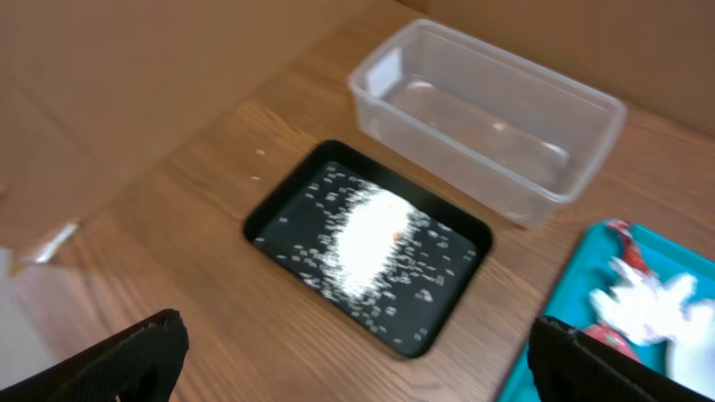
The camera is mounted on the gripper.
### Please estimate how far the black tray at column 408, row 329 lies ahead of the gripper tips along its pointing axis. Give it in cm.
23.7 centimetres

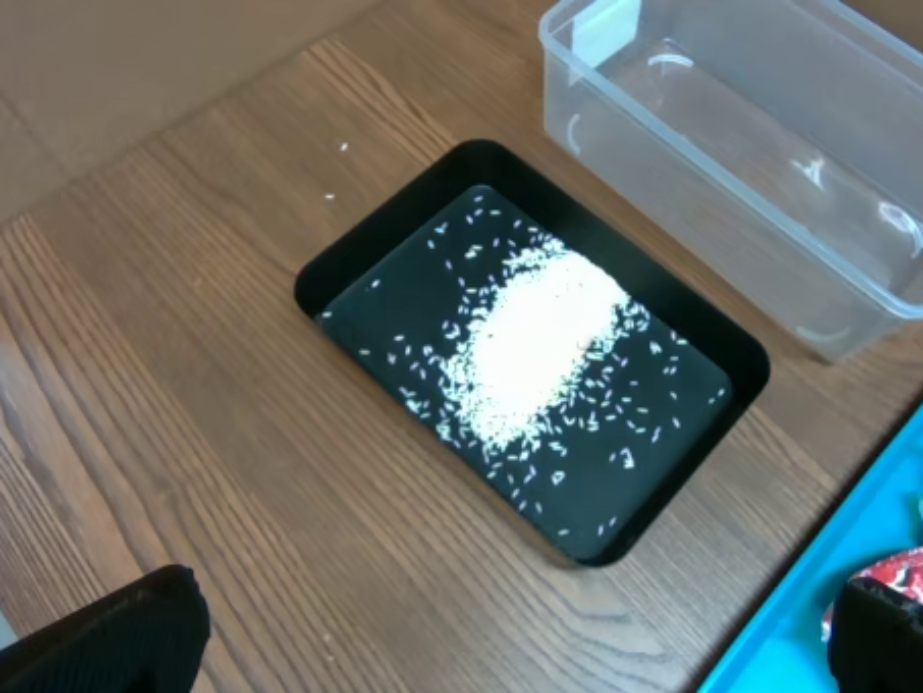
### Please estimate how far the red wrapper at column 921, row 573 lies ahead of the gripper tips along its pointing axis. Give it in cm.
22.3 centimetres

